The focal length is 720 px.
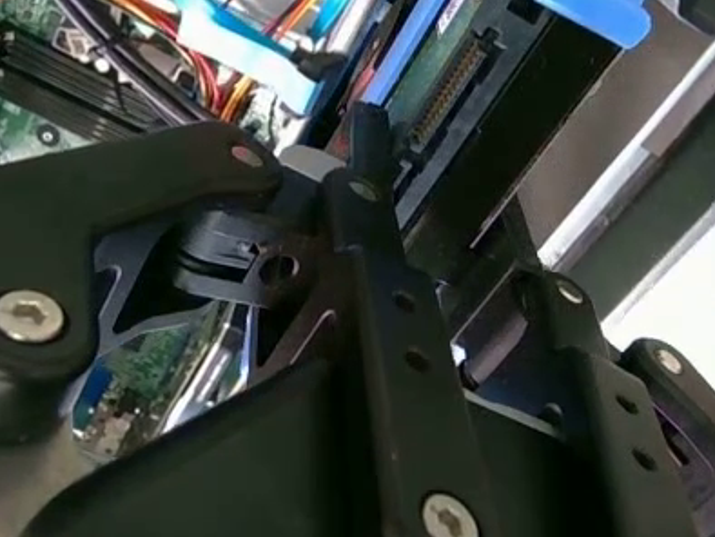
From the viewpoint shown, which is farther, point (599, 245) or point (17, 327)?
point (599, 245)

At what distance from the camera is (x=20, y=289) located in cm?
7.1

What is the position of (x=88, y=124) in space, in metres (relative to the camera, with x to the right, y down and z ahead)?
(-0.132, -0.071, 0.349)

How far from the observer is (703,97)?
0.173 m

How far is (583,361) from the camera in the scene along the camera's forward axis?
0.102 metres

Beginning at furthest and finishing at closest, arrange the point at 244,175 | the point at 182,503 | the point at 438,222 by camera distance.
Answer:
1. the point at 438,222
2. the point at 244,175
3. the point at 182,503

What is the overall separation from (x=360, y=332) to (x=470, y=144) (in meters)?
0.060

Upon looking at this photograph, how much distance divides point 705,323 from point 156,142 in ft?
1.312

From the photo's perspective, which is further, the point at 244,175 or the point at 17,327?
the point at 244,175

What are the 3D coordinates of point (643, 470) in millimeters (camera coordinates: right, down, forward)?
(34, 24, 85)

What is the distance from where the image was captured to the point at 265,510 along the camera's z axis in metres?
0.068

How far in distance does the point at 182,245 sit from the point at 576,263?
0.411 ft

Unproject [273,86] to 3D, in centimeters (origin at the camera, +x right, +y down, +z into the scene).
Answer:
(-1.8, -4.0, 15.4)

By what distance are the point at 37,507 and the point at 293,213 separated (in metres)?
0.062

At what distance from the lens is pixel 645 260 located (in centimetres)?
19.5

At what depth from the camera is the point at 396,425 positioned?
0.073m

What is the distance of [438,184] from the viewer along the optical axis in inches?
5.36

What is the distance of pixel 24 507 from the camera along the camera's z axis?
2.56 inches

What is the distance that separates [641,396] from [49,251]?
7.8 cm

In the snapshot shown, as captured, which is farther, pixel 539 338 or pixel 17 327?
pixel 539 338

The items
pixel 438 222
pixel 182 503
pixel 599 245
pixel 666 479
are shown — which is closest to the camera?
pixel 182 503

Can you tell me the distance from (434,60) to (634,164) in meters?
0.075

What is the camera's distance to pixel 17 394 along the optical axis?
0.065m
